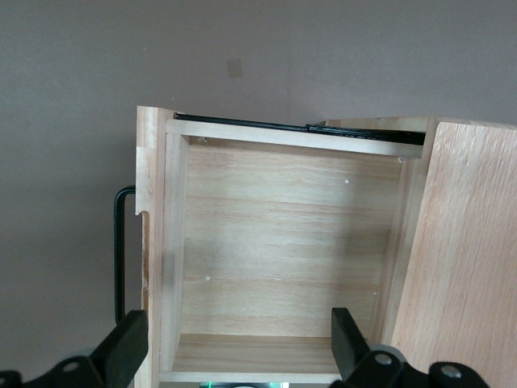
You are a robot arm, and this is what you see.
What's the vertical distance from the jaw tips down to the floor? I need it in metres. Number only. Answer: 0.437
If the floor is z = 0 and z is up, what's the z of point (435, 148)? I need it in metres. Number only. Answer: 0.331
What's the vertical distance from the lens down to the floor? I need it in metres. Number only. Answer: 0.585
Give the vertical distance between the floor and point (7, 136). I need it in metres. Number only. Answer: 0.000
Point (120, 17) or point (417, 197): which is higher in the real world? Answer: point (417, 197)
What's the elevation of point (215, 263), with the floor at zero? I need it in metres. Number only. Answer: 0.213
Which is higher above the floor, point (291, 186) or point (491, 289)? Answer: point (491, 289)
